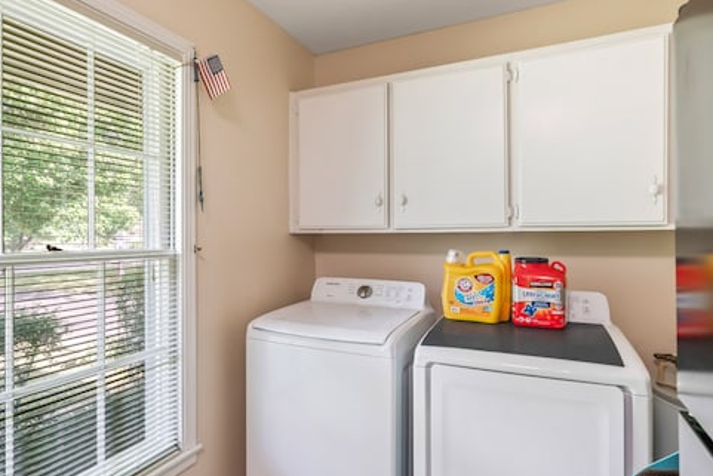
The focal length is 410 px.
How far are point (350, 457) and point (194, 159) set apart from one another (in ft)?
4.51

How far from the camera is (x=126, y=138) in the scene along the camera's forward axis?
142 cm

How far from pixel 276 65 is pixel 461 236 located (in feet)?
4.65

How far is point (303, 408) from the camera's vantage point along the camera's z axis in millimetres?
1708

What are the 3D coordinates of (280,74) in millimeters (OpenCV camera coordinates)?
(-446, -934, 2336)

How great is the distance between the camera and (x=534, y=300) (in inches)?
75.1

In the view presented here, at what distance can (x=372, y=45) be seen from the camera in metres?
2.62

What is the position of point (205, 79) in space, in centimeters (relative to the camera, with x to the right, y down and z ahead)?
(-65, -68, 171)

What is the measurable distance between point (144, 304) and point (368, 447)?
3.39 ft

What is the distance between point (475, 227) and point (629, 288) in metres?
0.81

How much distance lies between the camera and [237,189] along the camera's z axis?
1963 mm

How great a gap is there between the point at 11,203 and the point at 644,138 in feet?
7.52

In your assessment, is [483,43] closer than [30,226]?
No

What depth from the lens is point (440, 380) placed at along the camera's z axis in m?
1.55

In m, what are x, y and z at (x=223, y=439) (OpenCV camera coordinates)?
(-0.63, 0.94, 1.85)

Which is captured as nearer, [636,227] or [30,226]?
[30,226]

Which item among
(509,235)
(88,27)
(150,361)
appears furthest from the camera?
(509,235)

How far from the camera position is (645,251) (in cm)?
213

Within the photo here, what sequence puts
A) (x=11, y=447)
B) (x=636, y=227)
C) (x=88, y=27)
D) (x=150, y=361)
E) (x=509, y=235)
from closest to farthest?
1. (x=11, y=447)
2. (x=88, y=27)
3. (x=150, y=361)
4. (x=636, y=227)
5. (x=509, y=235)

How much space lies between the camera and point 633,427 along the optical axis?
4.47 ft

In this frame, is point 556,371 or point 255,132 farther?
point 255,132

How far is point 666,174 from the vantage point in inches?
71.6

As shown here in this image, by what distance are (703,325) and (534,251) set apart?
5.78 ft
